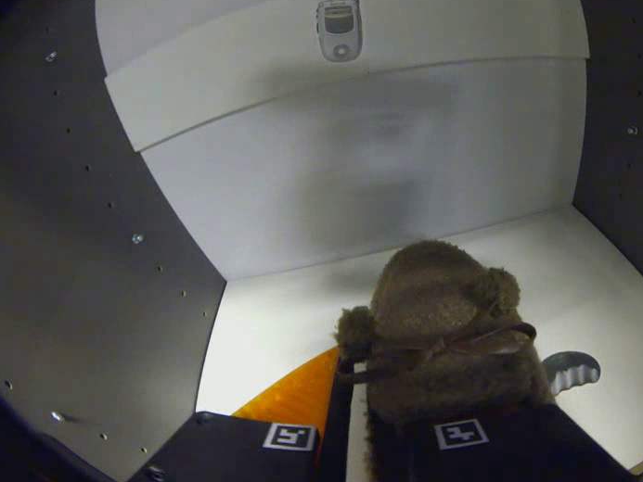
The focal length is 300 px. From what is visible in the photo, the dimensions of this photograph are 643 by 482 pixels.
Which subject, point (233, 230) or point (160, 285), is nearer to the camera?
point (160, 285)

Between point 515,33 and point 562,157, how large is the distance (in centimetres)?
12.0

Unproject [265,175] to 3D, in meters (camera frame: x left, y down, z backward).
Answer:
(0.039, -0.050, -0.202)

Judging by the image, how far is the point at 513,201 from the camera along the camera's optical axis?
20.8 cm

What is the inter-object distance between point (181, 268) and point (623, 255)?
35.0 centimetres

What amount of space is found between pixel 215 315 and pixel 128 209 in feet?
0.425

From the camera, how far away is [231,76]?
0.152 m

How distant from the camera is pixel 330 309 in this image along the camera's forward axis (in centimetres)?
22.4

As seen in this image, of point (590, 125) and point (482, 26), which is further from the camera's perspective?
point (590, 125)

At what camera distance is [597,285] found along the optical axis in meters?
0.146

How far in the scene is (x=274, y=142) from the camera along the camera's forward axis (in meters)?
0.184

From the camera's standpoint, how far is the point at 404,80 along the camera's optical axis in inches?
5.91

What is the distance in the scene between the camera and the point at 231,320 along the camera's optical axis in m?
0.245

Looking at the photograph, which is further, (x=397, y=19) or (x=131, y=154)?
(x=131, y=154)

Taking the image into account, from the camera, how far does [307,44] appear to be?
0.452 feet

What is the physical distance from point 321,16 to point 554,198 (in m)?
0.242

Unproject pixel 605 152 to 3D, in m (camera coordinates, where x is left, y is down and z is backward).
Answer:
(-0.200, -0.071, -0.137)
